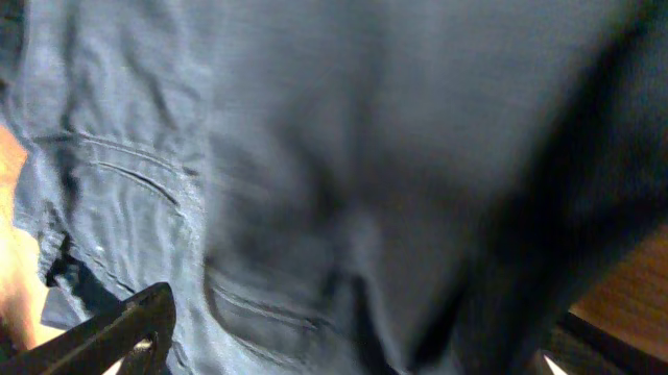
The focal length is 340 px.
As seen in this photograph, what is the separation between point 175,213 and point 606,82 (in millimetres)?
170

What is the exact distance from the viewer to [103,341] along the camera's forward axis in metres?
0.068

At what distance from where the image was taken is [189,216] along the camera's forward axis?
0.161m

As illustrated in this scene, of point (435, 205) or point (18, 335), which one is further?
point (18, 335)

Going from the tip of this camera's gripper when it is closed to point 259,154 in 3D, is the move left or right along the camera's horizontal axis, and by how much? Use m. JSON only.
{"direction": "left", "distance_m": 0.028}

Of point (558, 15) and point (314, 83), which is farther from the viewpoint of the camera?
point (314, 83)

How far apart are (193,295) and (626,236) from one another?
16.6 cm

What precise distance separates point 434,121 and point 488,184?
23 mm

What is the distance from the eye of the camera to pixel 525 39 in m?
0.085

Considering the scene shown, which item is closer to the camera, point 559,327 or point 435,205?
point 559,327

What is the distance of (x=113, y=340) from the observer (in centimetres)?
7.1

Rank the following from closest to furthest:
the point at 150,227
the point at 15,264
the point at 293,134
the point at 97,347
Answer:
the point at 97,347
the point at 293,134
the point at 150,227
the point at 15,264

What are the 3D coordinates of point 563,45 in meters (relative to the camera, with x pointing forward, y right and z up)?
(0.081, 0.056, 0.034)

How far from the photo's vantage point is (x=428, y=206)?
102mm

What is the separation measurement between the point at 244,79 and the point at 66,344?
4.12 inches

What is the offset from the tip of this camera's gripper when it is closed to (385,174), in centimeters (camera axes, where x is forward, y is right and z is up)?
(1.3, 1.8, 3.9)

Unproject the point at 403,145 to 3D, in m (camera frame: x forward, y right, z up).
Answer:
(0.104, 0.022, 0.013)

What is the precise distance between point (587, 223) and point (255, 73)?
0.389 ft

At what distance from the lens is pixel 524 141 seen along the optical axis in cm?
8.7

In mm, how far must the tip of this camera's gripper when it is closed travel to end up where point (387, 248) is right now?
28

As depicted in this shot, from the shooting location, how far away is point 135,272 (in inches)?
7.42

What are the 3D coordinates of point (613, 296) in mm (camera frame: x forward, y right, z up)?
(80, 67, -26)

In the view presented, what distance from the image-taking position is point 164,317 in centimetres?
9.1

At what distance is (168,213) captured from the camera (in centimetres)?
16.9

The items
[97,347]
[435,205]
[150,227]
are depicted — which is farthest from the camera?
[150,227]

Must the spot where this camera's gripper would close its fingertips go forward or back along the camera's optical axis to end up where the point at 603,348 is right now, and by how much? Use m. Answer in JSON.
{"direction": "back", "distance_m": 0.035}
